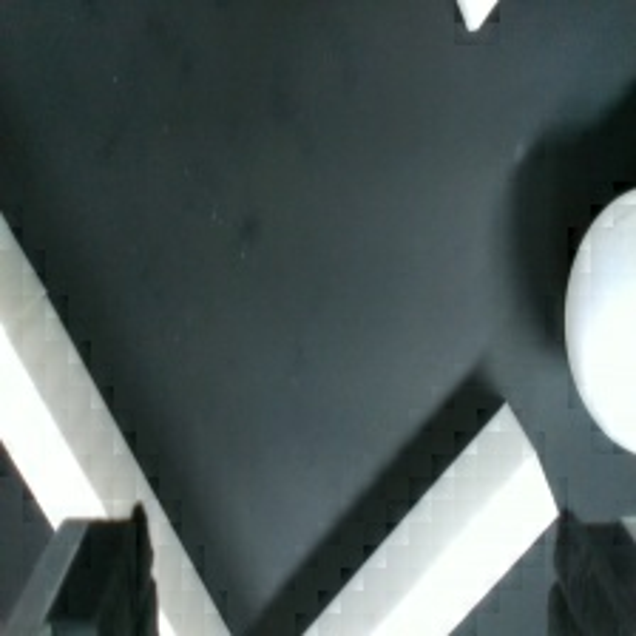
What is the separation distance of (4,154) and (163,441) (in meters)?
0.096

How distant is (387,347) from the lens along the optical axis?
0.210 metres

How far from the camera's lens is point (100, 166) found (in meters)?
0.192

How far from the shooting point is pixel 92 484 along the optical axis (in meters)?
0.185

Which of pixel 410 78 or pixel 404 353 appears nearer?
pixel 410 78

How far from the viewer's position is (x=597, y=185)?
0.200m

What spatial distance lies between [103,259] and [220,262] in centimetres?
5.1

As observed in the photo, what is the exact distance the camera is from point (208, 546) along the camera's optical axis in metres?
0.224

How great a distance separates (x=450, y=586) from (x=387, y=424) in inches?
1.90

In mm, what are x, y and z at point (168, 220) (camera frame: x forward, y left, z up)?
(197, 67, 23)

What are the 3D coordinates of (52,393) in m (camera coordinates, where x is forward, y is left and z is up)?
(0.184, 0.110, -0.018)

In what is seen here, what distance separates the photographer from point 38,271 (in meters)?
0.198

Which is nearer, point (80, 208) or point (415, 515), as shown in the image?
point (80, 208)

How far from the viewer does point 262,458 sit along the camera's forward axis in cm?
21.7

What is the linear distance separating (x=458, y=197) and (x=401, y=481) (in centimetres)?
8.2

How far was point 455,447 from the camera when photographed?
0.220 m

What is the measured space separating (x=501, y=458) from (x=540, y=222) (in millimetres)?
62

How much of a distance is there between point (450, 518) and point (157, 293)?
143mm

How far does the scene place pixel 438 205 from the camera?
0.654 feet

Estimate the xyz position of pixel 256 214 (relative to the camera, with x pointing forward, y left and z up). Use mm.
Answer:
(197, 29, 24)

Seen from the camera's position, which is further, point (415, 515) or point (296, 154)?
point (415, 515)
